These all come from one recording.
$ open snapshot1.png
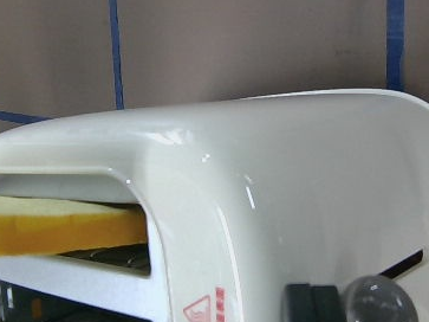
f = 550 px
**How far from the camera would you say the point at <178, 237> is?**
178 millimeters

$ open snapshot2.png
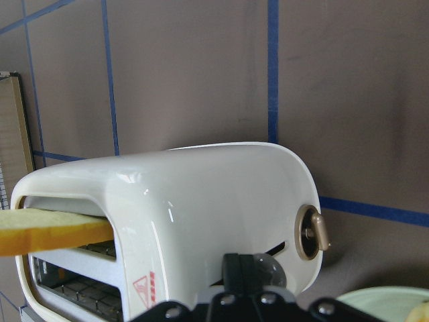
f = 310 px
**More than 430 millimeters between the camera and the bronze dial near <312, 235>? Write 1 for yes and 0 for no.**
0

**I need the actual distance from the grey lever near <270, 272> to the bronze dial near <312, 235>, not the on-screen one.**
76 millimeters

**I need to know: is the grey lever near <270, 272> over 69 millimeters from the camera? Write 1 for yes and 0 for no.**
1

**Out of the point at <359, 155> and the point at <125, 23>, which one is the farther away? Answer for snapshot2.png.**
the point at <125, 23>

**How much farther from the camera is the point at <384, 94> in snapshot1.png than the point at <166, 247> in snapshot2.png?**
121 millimeters

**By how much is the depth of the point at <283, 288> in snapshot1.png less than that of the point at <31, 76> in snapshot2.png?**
406 millimeters

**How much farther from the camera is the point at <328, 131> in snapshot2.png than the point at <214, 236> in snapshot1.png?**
84 millimeters

